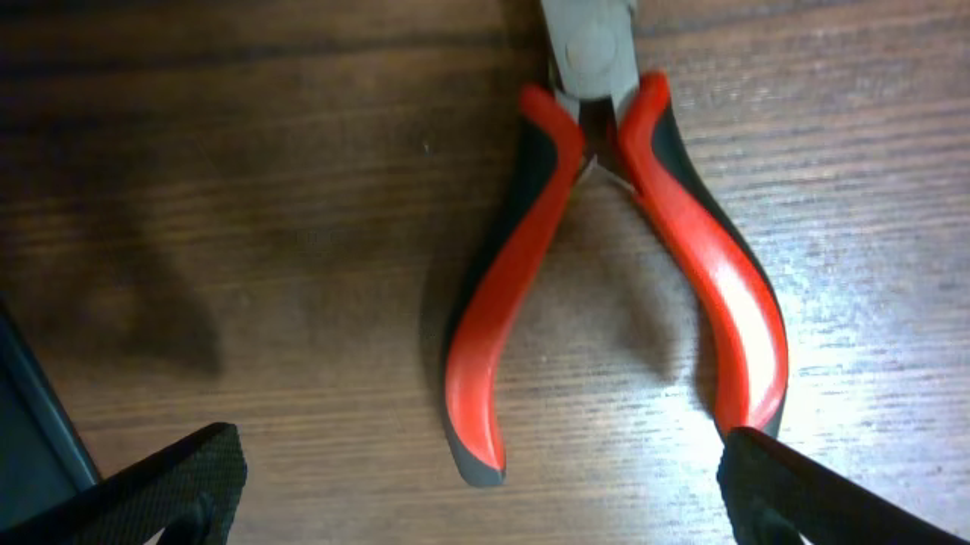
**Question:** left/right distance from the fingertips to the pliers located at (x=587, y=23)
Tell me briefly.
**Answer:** 2 cm to the right.

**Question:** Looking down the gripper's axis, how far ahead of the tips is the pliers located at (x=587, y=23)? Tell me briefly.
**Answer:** I'd say 2 cm.

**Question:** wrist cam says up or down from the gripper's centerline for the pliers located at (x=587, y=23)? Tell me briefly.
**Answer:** Go up.

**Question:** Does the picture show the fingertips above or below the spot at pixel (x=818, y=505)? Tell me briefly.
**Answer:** In the picture, the fingertips are above the spot at pixel (x=818, y=505).

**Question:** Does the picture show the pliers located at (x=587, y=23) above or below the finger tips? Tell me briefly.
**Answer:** The pliers located at (x=587, y=23) appears above the finger tips in the picture.

